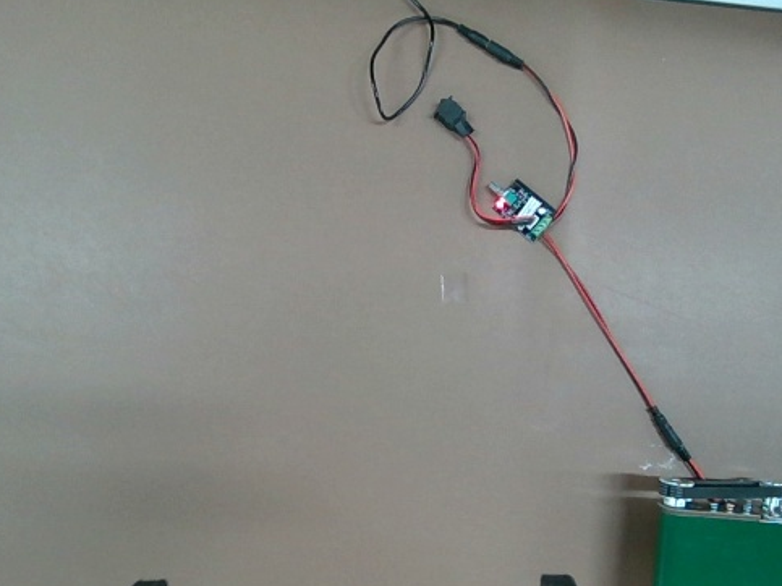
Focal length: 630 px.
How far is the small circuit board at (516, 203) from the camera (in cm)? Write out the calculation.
True size ≈ 6.4 cm
Edge pixels: (493, 183), (546, 228)
Size in pixels = √((546 - 493)² + (228 - 183)²) = 70 px
Depth = focal length · true size / size in pixels = 630 · 6.4 / 70 = 57.6 cm
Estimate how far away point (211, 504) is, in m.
0.581
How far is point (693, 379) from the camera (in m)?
0.589
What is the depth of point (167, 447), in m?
0.578
